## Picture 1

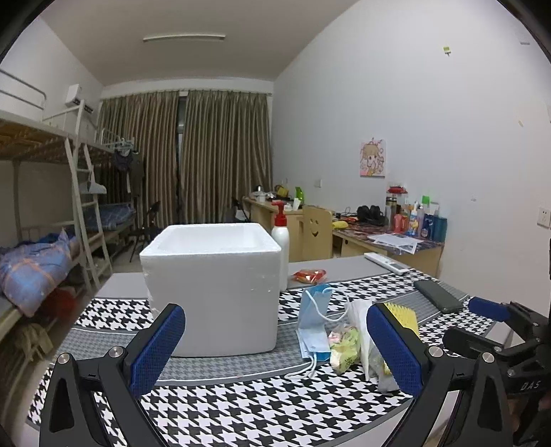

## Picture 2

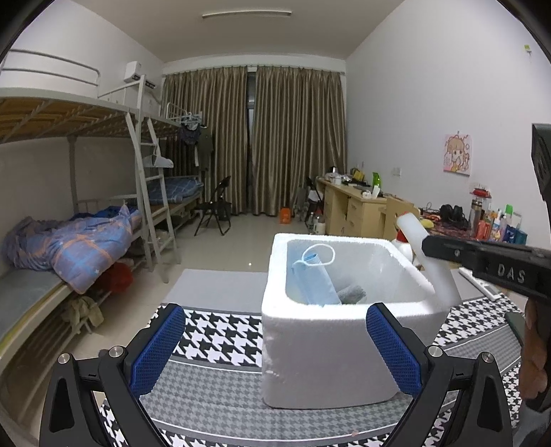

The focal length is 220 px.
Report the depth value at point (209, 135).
3.3m
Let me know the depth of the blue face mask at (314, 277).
0.3m
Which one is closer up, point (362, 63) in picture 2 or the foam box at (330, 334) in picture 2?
the foam box at (330, 334) in picture 2
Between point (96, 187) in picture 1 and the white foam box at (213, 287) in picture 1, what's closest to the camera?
the white foam box at (213, 287) in picture 1
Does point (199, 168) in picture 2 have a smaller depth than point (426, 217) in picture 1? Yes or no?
no
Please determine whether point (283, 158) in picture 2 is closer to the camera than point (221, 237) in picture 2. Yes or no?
no
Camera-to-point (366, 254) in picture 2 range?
0.3m
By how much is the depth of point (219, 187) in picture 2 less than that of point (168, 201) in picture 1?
0.8m
